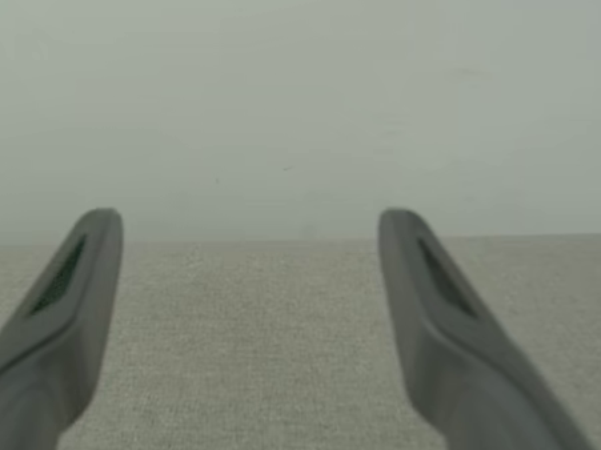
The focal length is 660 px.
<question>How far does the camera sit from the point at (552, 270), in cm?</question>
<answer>42.1</answer>
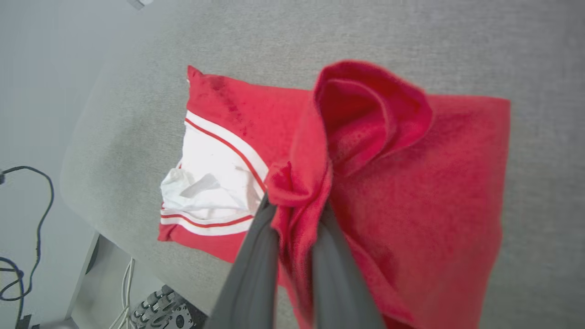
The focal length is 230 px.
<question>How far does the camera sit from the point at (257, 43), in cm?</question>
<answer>26.0</answer>
